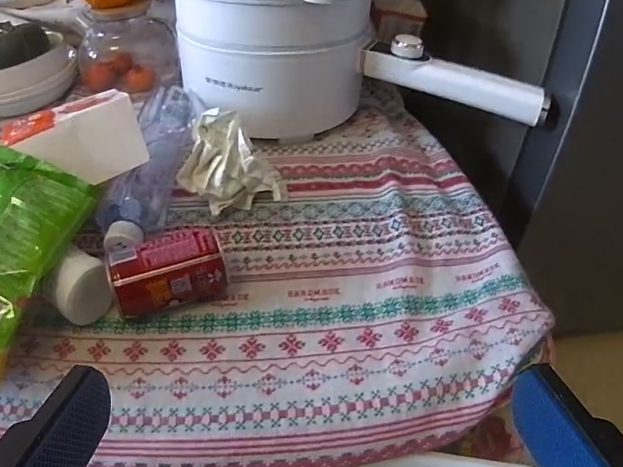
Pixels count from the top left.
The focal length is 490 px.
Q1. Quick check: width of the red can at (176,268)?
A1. 4.8 cm

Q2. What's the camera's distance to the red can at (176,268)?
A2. 31.9 cm

